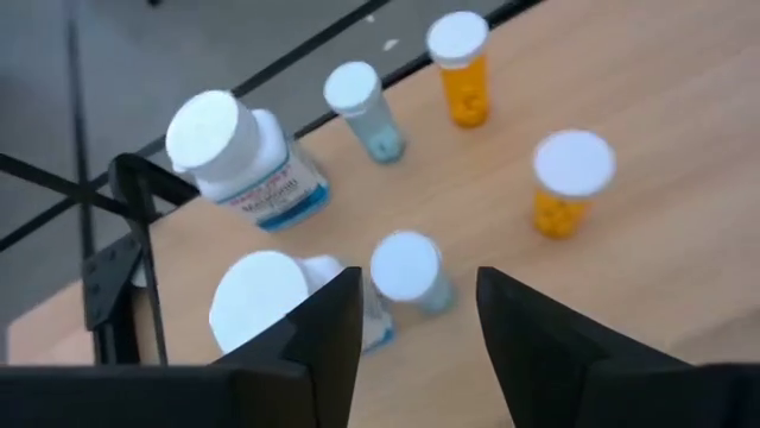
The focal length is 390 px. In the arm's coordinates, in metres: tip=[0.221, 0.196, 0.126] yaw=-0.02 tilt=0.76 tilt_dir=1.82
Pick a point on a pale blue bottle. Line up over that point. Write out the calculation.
Pale blue bottle: at (409, 272)
Where the gripper would land: (448, 321)
Error right in the picture ≈ -0.008 m
Error up in the picture ≈ 0.011 m
Picture right, in the arm's axes = (cos(yaw), sin(yaw)) = (cos(-0.02), sin(-0.02)) = (1.000, -0.020)
Picture up, in the arm's axes = (-sin(yaw), cos(yaw)) = (0.020, 1.000)
Move = error right × picture right + error up × picture up = -0.008 × (1.000, -0.020) + 0.011 × (0.020, 1.000) = (-0.008, 0.011) m
Goal = tip + move = (0.221, 0.196) + (-0.008, 0.011) = (0.213, 0.207) m
Length of the move = √((-0.008)² + 0.011²) = 0.014 m
Lined up before moving (within 0.02 m)? 0.014 < 0.02, so yes
